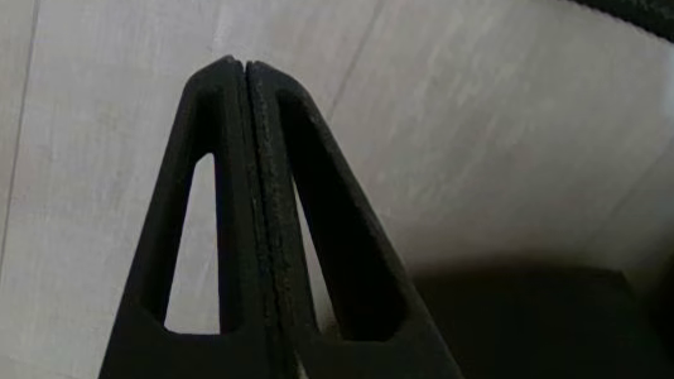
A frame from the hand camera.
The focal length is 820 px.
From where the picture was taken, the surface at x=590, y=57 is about 20.0in away.
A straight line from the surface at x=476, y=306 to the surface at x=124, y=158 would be 10.3in long.
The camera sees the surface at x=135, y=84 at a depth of 20.9in.
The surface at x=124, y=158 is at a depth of 22.8in.
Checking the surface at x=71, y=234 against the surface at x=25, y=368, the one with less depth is the surface at x=71, y=234.
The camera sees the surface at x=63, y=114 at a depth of 21.8in.
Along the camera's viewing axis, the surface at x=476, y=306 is 23.1in out.
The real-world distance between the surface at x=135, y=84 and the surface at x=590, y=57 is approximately 11.0in.
